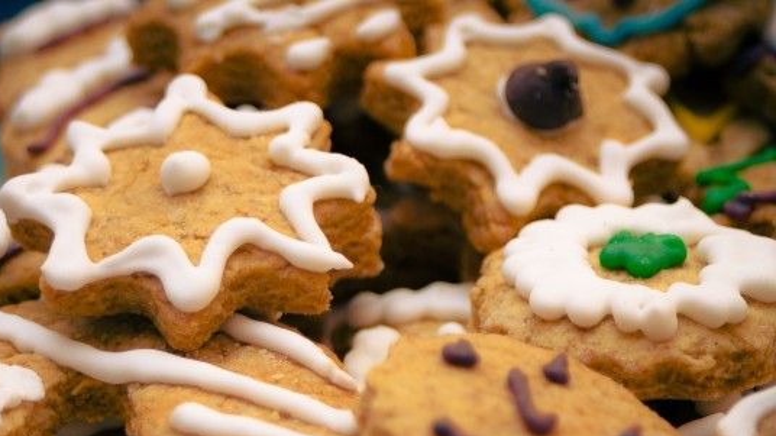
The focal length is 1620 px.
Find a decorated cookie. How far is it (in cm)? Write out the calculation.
Position in the image: (196, 215)
Endpoints: (10, 220), (372, 209)
Span in pixels = √((372 − 10)² + (220 − 209)²) = 362 px
True span ≈ 6.3 cm
Distance from the camera = focal length × true span ÷ span in pixels = 1620 × 6.3 ÷ 362 = 28.2 cm
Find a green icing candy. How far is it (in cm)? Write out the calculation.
Position in the image: (643, 252)
Endpoints: (601, 254), (686, 252)
Span in pixels = √((686 − 601)² + (254 − 252)²) = 85 px
True span ≈ 1.5 cm
Distance from the camera = focal length × true span ÷ span in pixels = 1620 × 1.5 ÷ 85 = 28.6 cm
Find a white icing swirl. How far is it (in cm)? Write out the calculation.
Position in the image: (158, 246)
Endpoints: (7, 215), (367, 177)
Span in pixels = √((367 − 7)² + (215 − 177)²) = 362 px
True span ≈ 6.3 cm
Distance from the camera = focal length × true span ÷ span in pixels = 1620 × 6.3 ÷ 362 = 28.2 cm
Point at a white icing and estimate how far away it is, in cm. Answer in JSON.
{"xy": [145, 367], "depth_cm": 27.3}
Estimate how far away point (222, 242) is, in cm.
27.4
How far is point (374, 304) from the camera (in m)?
0.32
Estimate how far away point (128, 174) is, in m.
0.30
